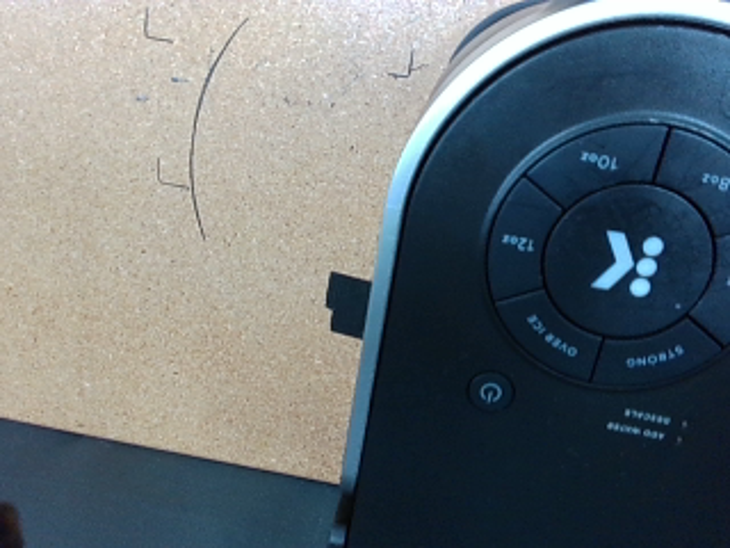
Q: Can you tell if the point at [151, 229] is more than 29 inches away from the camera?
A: No.
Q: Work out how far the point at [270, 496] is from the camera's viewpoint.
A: The range from the camera to the point at [270, 496] is 56.7 centimetres.
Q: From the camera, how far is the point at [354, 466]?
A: Seen from the camera, the point at [354, 466] lies at a depth of 20.3 centimetres.
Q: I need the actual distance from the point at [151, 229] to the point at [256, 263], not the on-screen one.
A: Taking depth into account, the point at [151, 229] and the point at [256, 263] are 8.3 centimetres apart.
